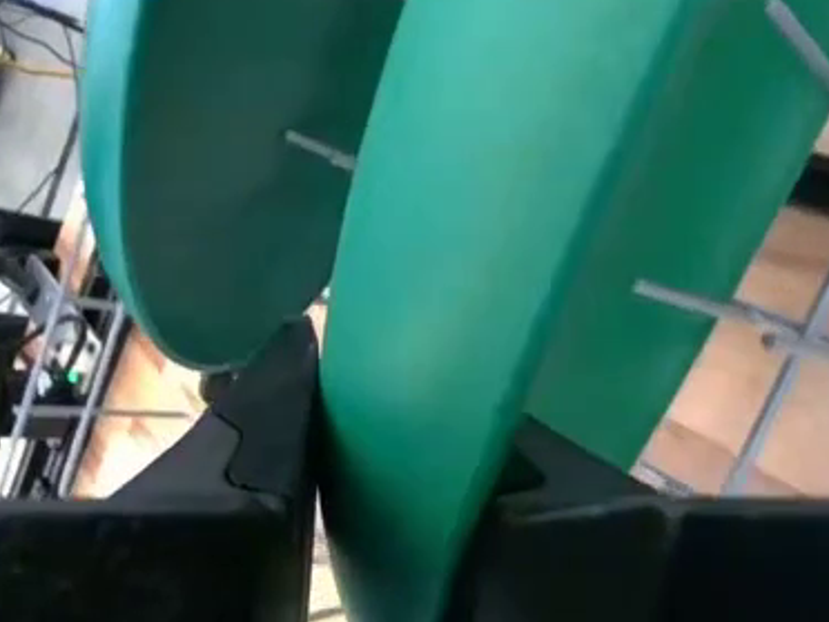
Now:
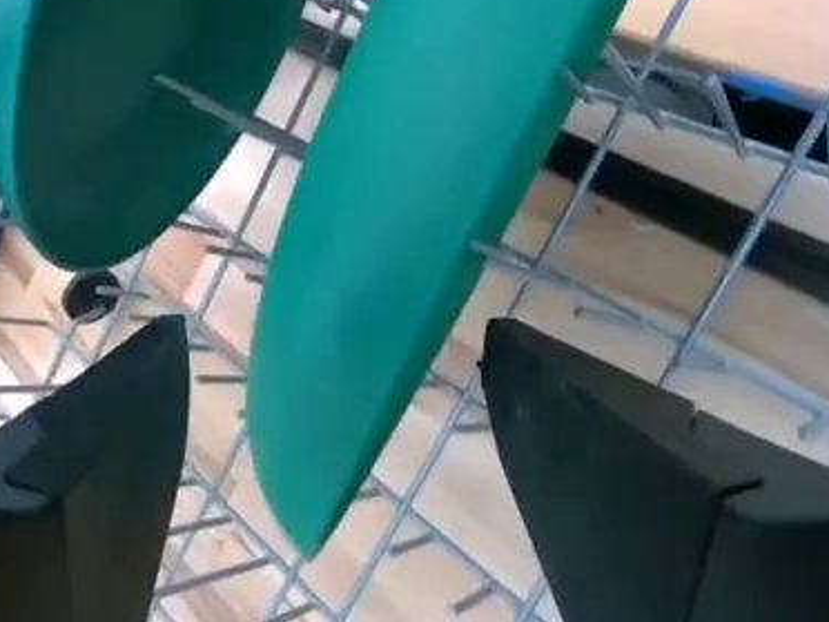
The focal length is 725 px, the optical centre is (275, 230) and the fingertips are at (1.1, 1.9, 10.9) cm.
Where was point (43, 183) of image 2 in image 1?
[158, 269]
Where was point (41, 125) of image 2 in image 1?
[153, 201]
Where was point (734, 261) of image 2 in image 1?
out of view
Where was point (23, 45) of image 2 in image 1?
[123, 108]
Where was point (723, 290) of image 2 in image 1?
out of view
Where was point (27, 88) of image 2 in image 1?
[131, 156]
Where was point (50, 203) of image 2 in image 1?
[167, 290]
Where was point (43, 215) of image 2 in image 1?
[159, 303]
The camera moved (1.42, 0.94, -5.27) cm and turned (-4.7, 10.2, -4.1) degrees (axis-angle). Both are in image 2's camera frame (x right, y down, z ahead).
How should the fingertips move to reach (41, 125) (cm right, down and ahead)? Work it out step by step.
Match in image 1: (153, 201)
Lens distortion: small, but the point shifts too little to triangulate reliably
Estimated depth ≈ 23.0 cm
Right of the camera = (x − centre x) × depth ÷ focal length = (41 − 275) × 23.0 ÷ 725 = -7.4 cm
Down from the camera = (y − centre y) × depth ÷ focal length = (125 − 230) × 23.0 ÷ 725 = -3.3 cm
From the fingertips = (right, down, depth) − fingertips = (-7.4, -3.3, 23.0) − (1.1, 1.9, 10.9) = (-8.5, -5.2, 12.1) cm
Between the fingers? no
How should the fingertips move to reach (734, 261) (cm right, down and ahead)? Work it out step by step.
Match in image 1: out of view, so can't triangulate
Estimated depth ≈ 28.7 cm
Right of the camera ≈ 18.4 cm
Down from the camera ≈ 1.3 cm
From the fingertips = (right, down, depth) − fingertips = (18.4, 1.3, 28.7) − (1.1, 1.9, 10.9) = (17.3, -0.6, 17.8) cm
Between the fingers? no
